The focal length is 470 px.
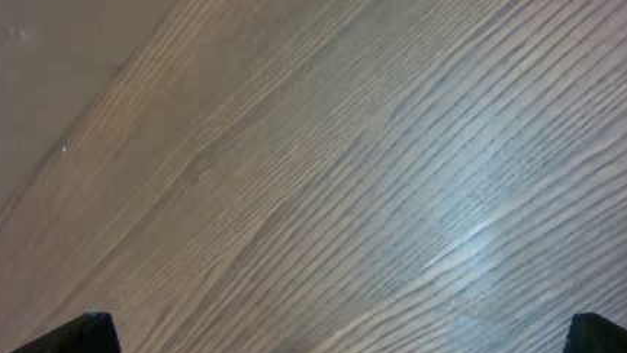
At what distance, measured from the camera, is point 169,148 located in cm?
50.2

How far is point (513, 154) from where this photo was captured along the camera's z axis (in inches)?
13.71

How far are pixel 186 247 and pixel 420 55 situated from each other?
0.293m

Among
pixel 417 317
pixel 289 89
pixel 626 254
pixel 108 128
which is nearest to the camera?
pixel 626 254

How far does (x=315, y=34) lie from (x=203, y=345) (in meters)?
0.316

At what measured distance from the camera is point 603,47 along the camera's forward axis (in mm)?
325

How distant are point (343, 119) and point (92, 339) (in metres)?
0.340

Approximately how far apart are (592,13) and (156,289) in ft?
1.532

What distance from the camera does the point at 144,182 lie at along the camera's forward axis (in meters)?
0.515

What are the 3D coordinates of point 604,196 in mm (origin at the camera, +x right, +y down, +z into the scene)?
(204, 14, 319)

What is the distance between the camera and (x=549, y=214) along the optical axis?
335mm

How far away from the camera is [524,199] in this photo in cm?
34.3

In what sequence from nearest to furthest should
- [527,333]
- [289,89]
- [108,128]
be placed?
[527,333] < [289,89] < [108,128]

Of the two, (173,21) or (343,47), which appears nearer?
(343,47)

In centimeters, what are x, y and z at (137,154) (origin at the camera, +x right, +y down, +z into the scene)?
(-19.2, -2.4, 52.3)

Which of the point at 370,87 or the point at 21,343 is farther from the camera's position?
the point at 21,343

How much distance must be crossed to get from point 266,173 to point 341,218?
8.8 cm

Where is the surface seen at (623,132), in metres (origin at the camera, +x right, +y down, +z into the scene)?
(0.216, -0.030, 0.317)

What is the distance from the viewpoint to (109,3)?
462 millimetres

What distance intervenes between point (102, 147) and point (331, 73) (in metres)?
0.293

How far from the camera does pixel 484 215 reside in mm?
355

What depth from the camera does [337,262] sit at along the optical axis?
0.408 m

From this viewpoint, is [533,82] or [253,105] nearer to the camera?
[533,82]
